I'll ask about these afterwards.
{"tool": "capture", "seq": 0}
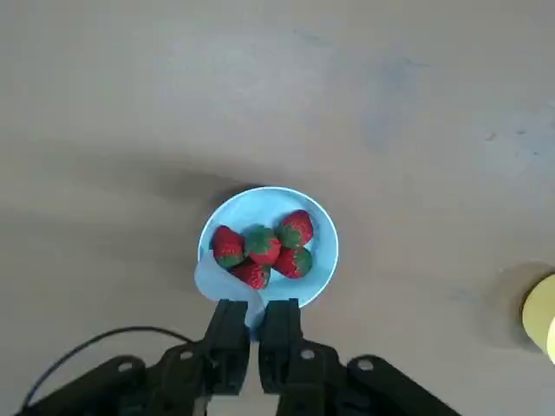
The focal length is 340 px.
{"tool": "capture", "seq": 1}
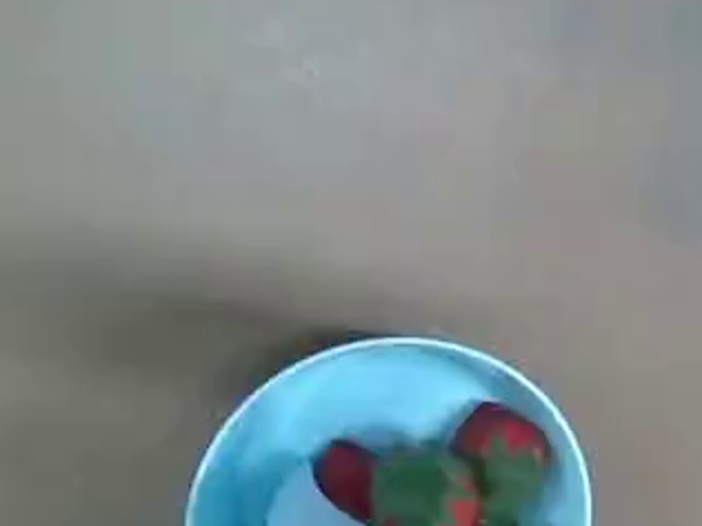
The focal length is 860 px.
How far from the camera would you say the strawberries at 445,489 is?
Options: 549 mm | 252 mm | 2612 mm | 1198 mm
252 mm
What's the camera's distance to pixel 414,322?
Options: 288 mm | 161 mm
288 mm
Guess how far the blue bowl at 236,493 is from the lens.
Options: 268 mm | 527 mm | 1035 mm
268 mm
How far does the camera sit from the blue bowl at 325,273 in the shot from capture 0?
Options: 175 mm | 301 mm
301 mm
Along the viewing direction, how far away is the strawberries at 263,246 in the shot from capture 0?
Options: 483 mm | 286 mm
286 mm
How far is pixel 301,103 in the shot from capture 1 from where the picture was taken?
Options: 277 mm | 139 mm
277 mm
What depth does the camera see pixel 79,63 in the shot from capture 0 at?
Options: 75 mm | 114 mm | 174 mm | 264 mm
264 mm
